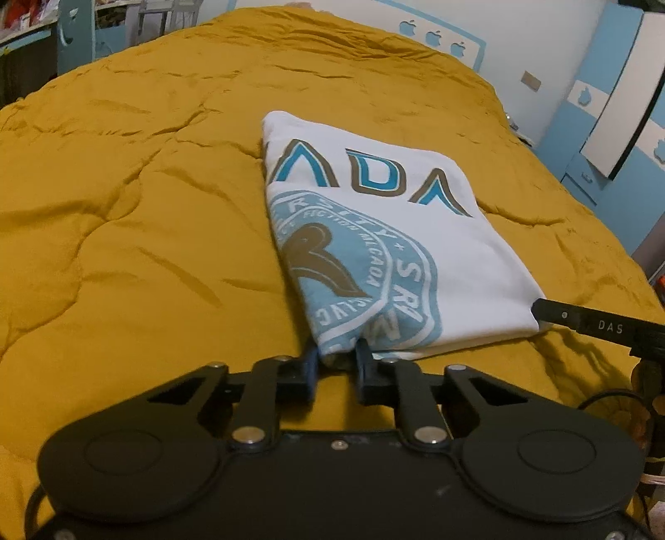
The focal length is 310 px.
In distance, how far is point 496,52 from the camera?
1354mm

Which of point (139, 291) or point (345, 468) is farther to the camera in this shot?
point (139, 291)

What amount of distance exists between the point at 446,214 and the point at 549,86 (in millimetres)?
2145

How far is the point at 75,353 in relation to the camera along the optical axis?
0.111m

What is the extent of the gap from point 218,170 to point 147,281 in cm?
15.6

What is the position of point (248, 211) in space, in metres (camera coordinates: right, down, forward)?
(-0.074, -0.051, 0.245)

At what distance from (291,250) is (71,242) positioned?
15.3cm

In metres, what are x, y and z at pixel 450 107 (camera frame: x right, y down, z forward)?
(0.406, -0.607, 0.971)

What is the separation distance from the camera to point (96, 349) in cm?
11.9

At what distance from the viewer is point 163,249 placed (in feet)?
0.596

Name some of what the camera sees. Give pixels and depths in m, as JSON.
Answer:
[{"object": "mustard quilt", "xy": [124, 207], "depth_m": 0.195}, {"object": "folded white T-shirt", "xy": [374, 232], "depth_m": 0.216}]

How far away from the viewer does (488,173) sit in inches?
20.73

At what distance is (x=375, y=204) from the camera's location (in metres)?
0.268

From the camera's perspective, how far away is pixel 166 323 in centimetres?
14.6

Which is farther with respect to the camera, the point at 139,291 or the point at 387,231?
the point at 387,231

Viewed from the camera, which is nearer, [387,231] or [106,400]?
[106,400]

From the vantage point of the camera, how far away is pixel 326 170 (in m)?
0.283

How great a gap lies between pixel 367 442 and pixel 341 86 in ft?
2.635
